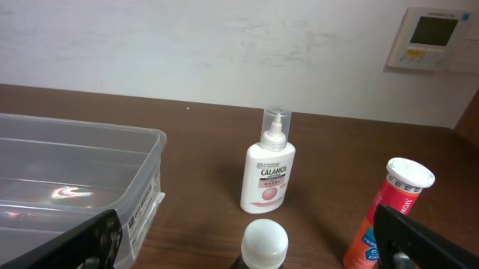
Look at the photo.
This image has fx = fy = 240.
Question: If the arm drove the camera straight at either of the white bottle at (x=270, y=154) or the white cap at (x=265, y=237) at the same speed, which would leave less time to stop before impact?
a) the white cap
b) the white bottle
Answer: a

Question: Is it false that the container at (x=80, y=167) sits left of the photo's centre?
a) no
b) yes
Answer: a

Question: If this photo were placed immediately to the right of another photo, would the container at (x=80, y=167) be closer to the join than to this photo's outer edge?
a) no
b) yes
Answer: b

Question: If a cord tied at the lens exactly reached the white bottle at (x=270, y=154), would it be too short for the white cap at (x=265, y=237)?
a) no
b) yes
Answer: a

